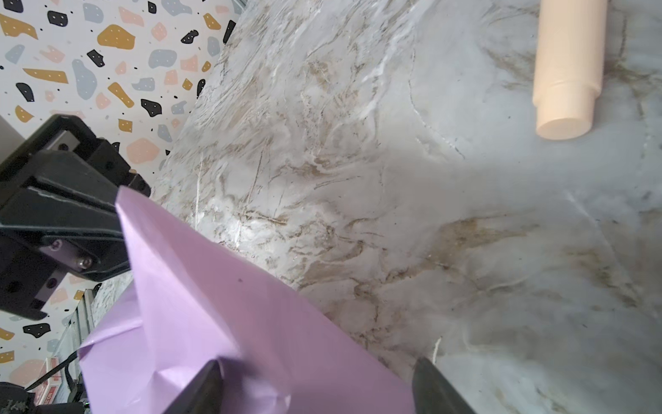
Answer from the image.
The depth at the paper seen at x=225, y=311 is 9 centimeters.
The surface at x=38, y=8 has a depth from the camera of 47 centimeters.
The surface at x=281, y=217 is at a depth of 31 centimeters.
